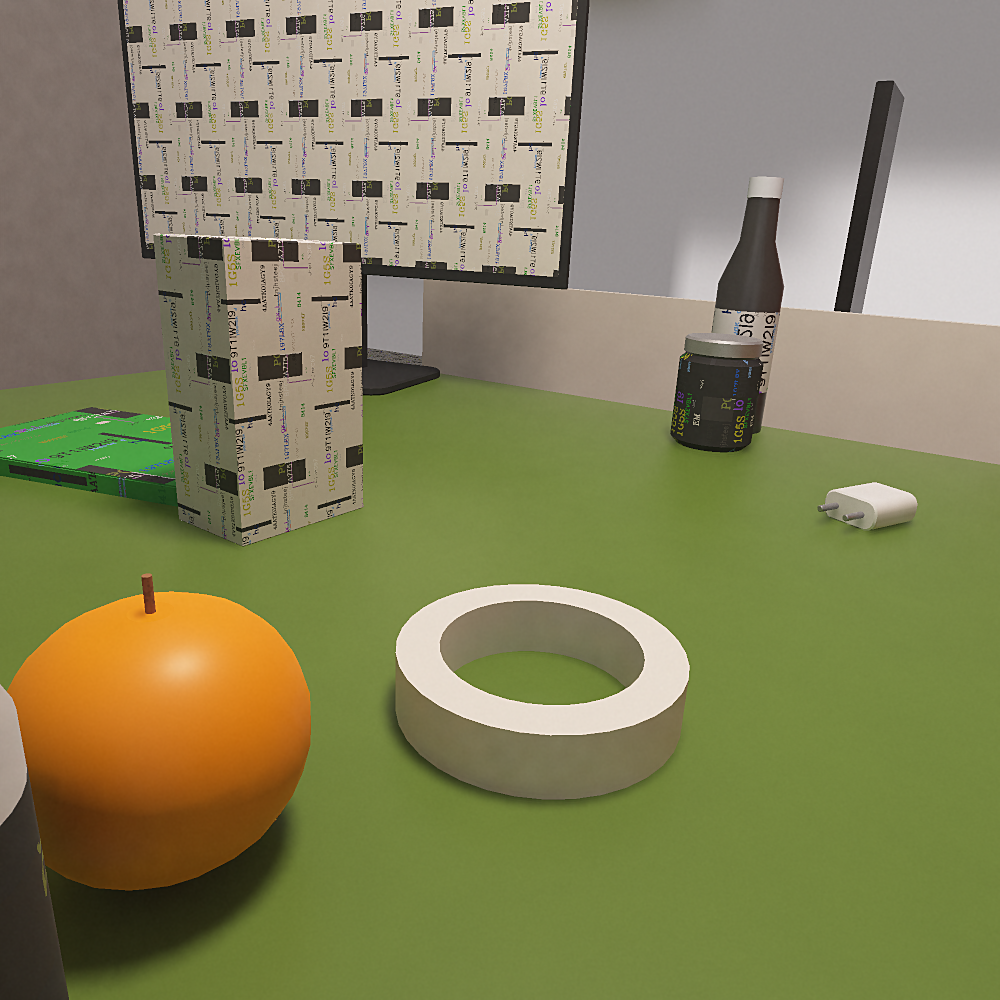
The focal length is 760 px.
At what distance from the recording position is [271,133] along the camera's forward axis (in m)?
0.864

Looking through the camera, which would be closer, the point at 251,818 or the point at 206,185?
the point at 251,818

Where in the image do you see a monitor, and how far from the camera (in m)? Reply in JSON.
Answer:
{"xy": [364, 133], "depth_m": 0.823}

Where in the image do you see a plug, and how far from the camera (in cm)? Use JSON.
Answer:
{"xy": [869, 506], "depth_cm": 48.8}

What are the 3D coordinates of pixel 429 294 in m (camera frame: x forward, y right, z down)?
(1.299, -0.120, -0.349)

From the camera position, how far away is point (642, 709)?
249 mm

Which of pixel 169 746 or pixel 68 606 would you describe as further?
pixel 68 606

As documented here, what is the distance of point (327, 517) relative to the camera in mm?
464

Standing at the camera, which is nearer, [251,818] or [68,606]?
[251,818]

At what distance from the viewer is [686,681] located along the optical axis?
26.6cm

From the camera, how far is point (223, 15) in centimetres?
84.6

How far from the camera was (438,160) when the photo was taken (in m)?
0.800

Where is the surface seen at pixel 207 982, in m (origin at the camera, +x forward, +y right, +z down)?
(0.177, -0.068, 0.112)

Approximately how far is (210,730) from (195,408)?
10.87 inches

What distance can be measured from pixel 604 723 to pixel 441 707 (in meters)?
0.052

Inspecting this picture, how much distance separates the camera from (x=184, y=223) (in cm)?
94.3

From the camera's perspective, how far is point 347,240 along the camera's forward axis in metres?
0.866

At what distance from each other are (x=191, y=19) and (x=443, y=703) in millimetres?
925

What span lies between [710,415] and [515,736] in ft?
1.566
